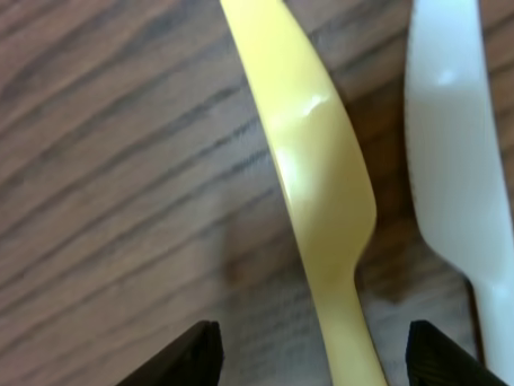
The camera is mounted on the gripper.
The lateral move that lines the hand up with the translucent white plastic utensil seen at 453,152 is 1.5 inches to the right.
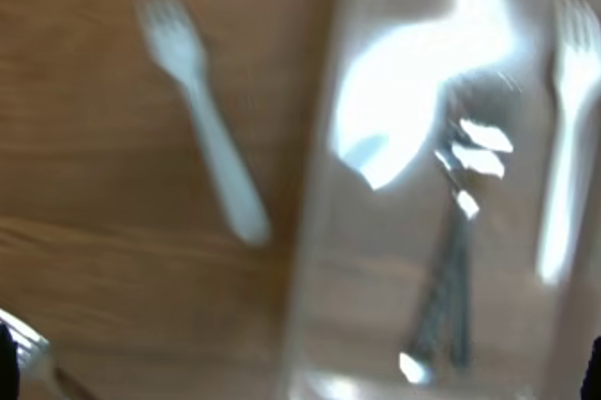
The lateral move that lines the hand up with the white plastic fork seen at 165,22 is 3.3 inches to the left.
